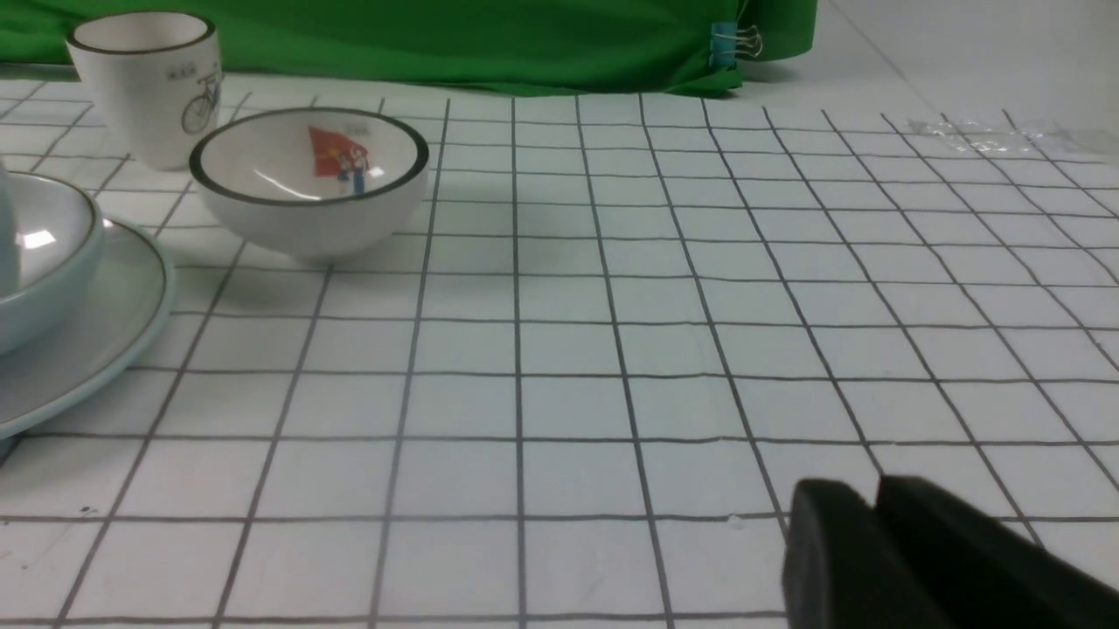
To centre the white black-rimmed cup @ (x=145, y=53) in the photo, should the camera be panned left or right?
Answer: Left.
To slide the bowl @ (x=309, y=176) to the nearest side edge of the photo, which way should it move, right or left?
Answer: Left.
To move the white black-rimmed cup @ (x=145, y=53) off the picture by the shortest route, should it be slid right or left?
Answer: Left.
